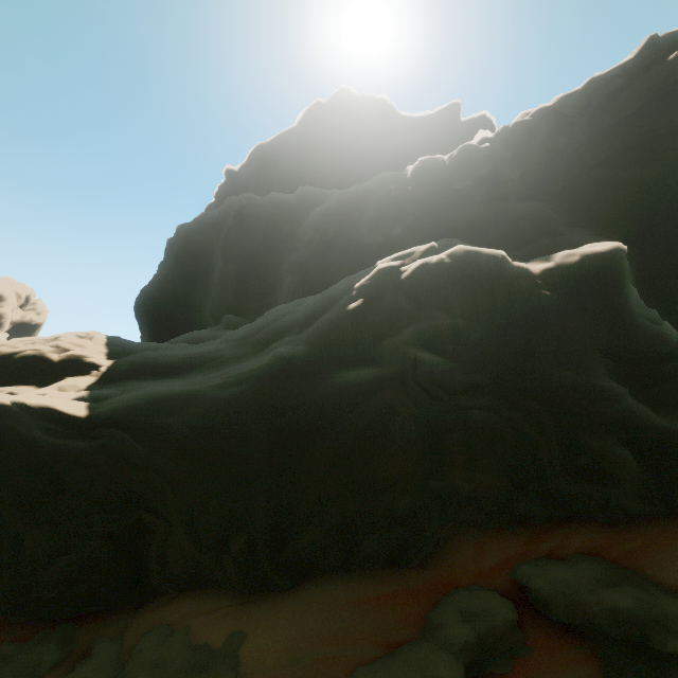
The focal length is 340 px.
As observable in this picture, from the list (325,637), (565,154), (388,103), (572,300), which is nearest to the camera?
(325,637)

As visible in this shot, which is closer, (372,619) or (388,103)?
(372,619)

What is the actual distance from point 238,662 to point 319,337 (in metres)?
8.19

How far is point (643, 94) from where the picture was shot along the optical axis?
16.0 m

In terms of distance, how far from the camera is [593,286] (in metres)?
8.80

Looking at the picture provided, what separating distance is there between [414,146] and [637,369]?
48.1 m

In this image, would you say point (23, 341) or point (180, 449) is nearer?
point (180, 449)

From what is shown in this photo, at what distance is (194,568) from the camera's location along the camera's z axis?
1022cm

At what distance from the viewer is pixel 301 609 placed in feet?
27.4

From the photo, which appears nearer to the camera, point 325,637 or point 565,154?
point 325,637

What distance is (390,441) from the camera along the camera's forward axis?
9797mm

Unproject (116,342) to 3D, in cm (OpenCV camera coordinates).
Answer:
(-1033, 17, 1571)

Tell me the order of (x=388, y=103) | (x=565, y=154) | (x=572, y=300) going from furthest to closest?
(x=388, y=103), (x=565, y=154), (x=572, y=300)

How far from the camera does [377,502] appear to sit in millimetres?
9461

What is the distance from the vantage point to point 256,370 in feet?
32.3

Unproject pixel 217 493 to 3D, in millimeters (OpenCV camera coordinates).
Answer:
(-3178, 4039, 8883)

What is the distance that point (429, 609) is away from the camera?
26.6 feet

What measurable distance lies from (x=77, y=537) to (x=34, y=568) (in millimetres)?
1399

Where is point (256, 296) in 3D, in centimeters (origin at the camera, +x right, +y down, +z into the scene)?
(-679, -355, 2805)

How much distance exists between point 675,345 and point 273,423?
10.4 meters

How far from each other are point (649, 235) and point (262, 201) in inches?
1011

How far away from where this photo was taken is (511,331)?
9.09 metres

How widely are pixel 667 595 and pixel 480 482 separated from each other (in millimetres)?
4240
